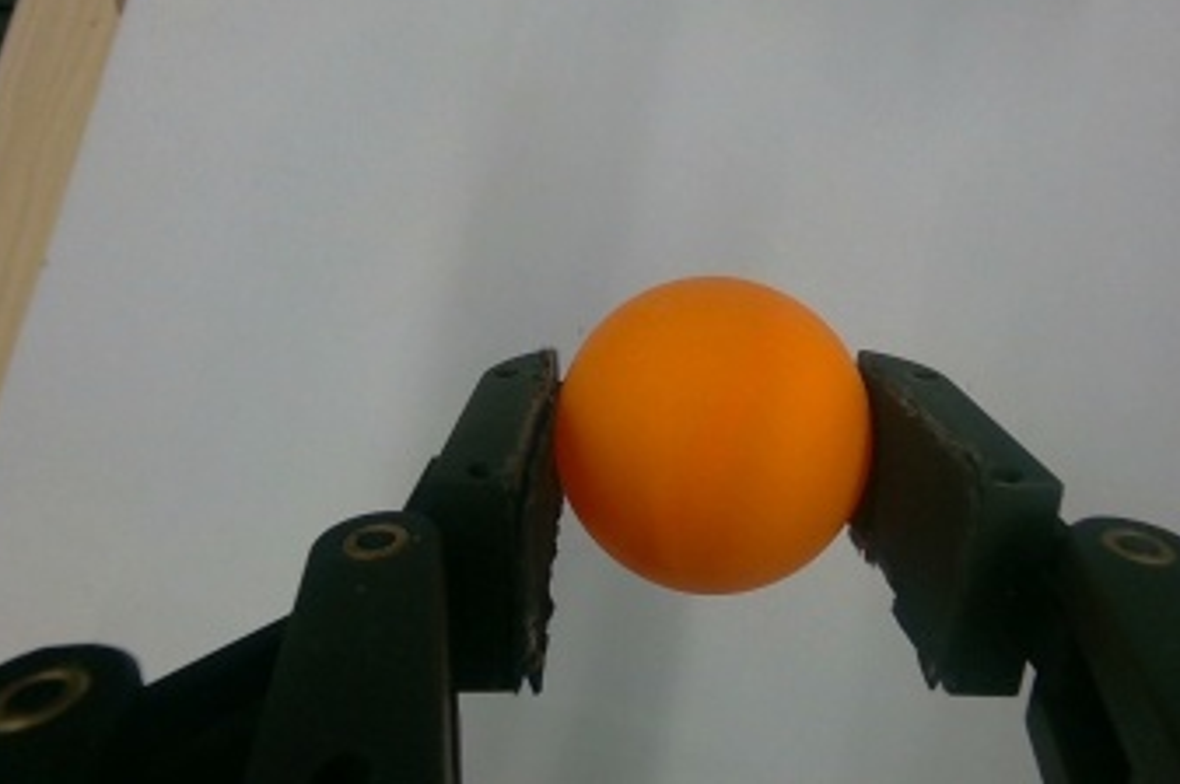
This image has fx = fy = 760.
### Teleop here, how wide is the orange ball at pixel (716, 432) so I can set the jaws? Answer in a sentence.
Measured across, the orange ball at pixel (716, 432) comes to 3.3 centimeters.

